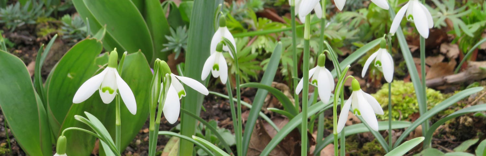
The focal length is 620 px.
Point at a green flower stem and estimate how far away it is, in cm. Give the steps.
Pixel: (389, 101)
Opposite edges: (388, 35), (390, 149)
Span in pixels = sqrt((390 - 388)^2 + (149 - 35)^2) = 114 px
Physical span ≈ 8.0 cm
Distance from the camera = focal length * physical span / span in pixels = 620 * 8.0 / 114 = 43.5 cm
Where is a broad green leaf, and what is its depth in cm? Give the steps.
Pixel: (436, 110)
Opposite edges: (393, 146), (482, 87)
Span in pixels = sqrt((482 - 393)^2 + (146 - 87)^2) = 107 px
Physical span ≈ 7.3 cm
Distance from the camera = focal length * physical span / span in pixels = 620 * 7.3 / 107 = 42.3 cm
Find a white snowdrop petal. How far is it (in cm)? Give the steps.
Pixel: (126, 94)
Opposite edges: (115, 70), (135, 113)
Span in pixels = sqrt((135 - 115)^2 + (113 - 70)^2) = 47 px
Physical span ≈ 2.4 cm
Distance from the camera = focal length * physical span / span in pixels = 620 * 2.4 / 47 = 31.7 cm
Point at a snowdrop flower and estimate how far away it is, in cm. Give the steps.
Pixel: (107, 86)
Opposite edges: (81, 84), (131, 89)
Span in pixels = sqrt((131 - 81)^2 + (89 - 84)^2) = 50 px
Physical span ≈ 2.5 cm
Distance from the camera = focal length * physical span / span in pixels = 620 * 2.5 / 50 = 31.0 cm
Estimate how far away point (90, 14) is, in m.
0.518
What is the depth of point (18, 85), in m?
0.403
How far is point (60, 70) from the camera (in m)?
0.420
